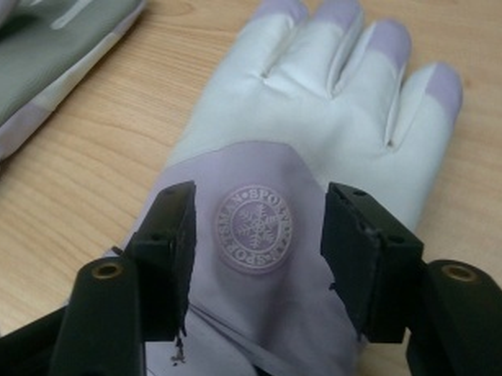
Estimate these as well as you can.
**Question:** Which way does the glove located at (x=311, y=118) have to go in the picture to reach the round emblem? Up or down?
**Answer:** down

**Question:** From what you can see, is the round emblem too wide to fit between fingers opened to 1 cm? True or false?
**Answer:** true

